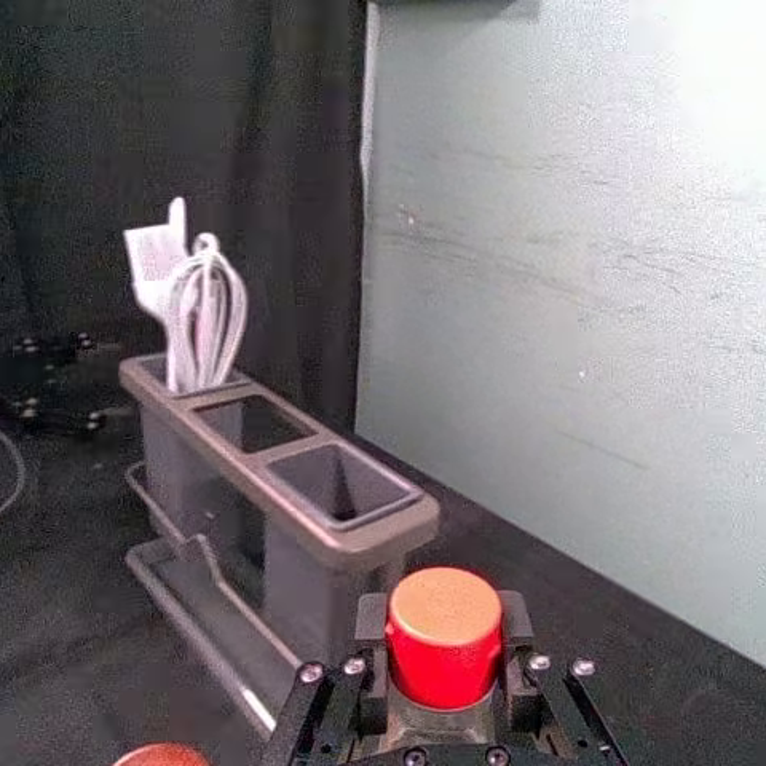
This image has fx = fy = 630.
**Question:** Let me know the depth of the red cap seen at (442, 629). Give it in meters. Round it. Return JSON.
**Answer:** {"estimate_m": 0.14}

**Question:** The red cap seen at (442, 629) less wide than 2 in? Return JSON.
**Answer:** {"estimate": true}

